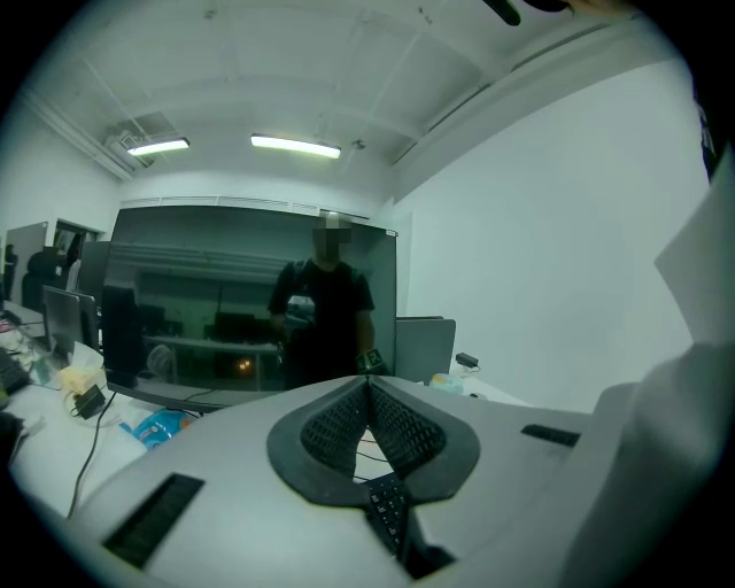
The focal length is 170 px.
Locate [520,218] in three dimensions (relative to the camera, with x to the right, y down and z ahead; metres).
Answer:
(1.296, -0.638, 1.130)

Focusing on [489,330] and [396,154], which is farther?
[396,154]

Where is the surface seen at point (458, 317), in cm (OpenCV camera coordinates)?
(98.2, 26.3, 175.7)

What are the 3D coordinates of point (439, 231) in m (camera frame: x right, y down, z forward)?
(0.921, -0.811, 2.100)

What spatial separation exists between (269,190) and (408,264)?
116.98 inches

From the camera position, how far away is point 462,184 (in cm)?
171.3

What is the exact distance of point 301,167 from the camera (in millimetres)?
2975

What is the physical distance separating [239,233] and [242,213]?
45 millimetres

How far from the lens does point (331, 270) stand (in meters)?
0.355

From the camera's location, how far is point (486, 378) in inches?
53.38

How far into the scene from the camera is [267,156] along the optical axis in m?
2.679

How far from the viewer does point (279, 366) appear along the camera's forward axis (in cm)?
31.4

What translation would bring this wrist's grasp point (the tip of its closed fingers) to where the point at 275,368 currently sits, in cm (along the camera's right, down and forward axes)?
(-19.7, 9.8, 20.0)

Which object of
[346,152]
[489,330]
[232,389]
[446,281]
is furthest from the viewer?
[346,152]

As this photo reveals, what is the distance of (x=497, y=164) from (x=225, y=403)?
2.412 metres

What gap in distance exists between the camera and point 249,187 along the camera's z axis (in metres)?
2.637

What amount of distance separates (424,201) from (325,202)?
1962 millimetres

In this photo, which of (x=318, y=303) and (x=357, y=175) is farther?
(x=357, y=175)

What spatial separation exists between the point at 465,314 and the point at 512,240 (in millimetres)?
851

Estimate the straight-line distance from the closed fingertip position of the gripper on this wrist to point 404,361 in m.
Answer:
0.475

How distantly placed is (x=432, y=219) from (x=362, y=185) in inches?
84.37

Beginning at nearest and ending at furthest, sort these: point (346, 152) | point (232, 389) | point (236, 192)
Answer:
point (232, 389) → point (236, 192) → point (346, 152)

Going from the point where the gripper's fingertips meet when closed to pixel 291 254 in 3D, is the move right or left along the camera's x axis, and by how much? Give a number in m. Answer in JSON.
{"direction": "left", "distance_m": 0.164}

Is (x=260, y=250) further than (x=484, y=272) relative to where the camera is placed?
No

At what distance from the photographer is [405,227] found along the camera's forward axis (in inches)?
110.46

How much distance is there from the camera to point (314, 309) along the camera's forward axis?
0.342 meters

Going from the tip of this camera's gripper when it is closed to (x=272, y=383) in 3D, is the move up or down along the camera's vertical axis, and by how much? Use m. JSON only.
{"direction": "down", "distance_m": 0.131}
